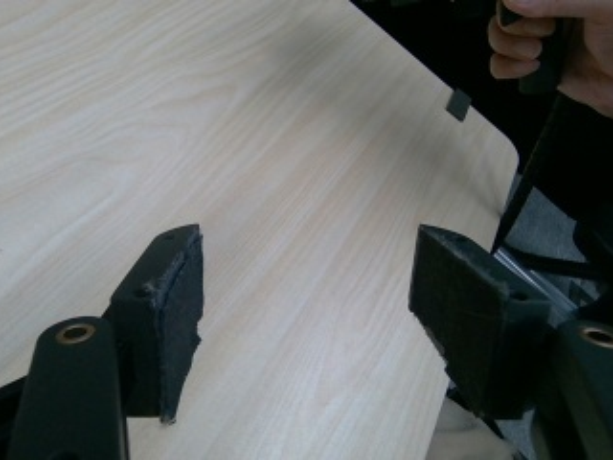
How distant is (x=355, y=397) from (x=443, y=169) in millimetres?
220

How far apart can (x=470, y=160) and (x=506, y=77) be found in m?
0.105

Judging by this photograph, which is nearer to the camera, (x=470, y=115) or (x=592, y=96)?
(x=592, y=96)

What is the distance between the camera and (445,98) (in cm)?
42.9

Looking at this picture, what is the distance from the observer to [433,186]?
354 mm

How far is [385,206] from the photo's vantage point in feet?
1.040

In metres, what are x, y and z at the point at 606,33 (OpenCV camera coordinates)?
(0.174, -0.115, 0.256)

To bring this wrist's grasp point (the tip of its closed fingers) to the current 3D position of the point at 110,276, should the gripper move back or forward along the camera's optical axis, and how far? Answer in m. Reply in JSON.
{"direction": "forward", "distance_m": 0.087}

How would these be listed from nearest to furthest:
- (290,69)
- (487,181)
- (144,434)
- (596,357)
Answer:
(596,357) < (144,434) < (290,69) < (487,181)

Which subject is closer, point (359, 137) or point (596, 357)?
point (596, 357)

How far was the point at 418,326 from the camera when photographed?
279 millimetres

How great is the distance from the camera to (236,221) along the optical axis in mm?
250

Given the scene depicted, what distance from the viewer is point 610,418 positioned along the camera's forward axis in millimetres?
54

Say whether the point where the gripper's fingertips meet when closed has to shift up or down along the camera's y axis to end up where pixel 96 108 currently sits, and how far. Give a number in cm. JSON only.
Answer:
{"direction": "up", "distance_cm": 8.1}

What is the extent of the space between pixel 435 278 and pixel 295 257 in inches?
6.66

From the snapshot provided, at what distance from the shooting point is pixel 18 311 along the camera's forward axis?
176 mm

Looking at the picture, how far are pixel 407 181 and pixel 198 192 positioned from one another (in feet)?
0.572

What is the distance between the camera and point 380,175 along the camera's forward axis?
33.0 centimetres

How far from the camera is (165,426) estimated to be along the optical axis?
0.184 m

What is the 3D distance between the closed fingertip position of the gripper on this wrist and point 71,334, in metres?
0.064

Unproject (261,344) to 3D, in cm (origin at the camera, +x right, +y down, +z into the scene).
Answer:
(-2.5, 6.1, 22.3)

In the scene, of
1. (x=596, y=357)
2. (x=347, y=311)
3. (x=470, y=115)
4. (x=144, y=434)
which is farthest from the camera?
(x=470, y=115)

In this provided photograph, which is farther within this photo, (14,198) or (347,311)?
(347,311)

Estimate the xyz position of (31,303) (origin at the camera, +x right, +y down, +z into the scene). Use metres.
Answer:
(-0.126, 0.034, 0.180)

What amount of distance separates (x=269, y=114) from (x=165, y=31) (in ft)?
0.315

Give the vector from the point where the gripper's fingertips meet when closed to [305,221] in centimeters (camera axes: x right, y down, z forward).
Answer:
(-0.1, -1.3, 16.1)

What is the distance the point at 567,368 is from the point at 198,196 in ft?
0.698
